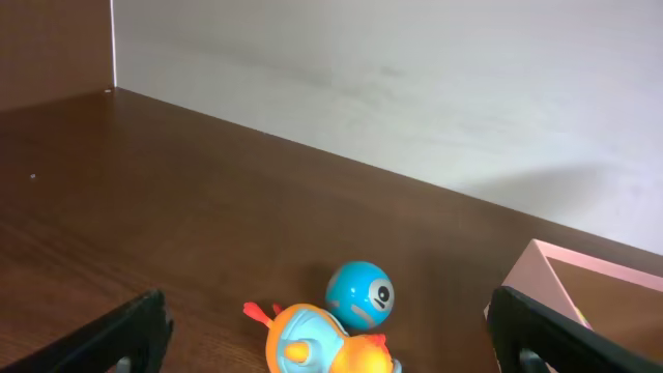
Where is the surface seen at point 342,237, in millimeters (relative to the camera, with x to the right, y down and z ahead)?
(11, 62, 415)

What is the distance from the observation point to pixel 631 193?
0.56m

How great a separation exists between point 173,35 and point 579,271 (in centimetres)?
70.6

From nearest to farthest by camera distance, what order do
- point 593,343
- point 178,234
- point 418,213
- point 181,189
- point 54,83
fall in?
1. point 593,343
2. point 178,234
3. point 181,189
4. point 418,213
5. point 54,83

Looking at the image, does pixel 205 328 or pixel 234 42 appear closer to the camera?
pixel 205 328

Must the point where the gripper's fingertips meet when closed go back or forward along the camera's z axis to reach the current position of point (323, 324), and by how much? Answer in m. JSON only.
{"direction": "forward", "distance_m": 0.138}

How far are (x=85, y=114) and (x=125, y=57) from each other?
17.8cm

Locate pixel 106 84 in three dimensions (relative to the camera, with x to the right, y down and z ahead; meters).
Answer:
(-0.453, -0.205, 0.664)

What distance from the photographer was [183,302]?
0.28 m

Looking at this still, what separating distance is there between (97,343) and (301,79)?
0.57 m

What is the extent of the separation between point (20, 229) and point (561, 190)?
0.74m

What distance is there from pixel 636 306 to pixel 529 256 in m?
0.12

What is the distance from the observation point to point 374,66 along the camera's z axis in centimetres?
56.1

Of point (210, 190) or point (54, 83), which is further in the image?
point (54, 83)

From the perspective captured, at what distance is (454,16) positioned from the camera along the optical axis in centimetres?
50.8

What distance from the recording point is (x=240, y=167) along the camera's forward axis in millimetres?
507

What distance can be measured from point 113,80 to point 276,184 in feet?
1.52

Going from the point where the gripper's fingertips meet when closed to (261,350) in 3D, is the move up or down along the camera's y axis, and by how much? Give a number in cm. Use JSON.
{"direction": "down", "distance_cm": 9.4}

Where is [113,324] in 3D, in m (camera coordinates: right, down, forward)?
(-0.048, 0.030, 0.072)

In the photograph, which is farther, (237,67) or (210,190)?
(237,67)

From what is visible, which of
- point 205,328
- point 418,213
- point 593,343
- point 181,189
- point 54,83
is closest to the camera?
point 593,343

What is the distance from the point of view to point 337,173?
0.56m

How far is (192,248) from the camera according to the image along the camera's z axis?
34.0 cm

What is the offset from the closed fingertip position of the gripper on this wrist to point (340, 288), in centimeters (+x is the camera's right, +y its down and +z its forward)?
(0.7, 4.9, 18.0)

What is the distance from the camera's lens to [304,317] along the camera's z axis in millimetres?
234

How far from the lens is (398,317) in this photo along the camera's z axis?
1.067 feet

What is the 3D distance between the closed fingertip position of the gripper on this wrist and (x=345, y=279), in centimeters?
18.8
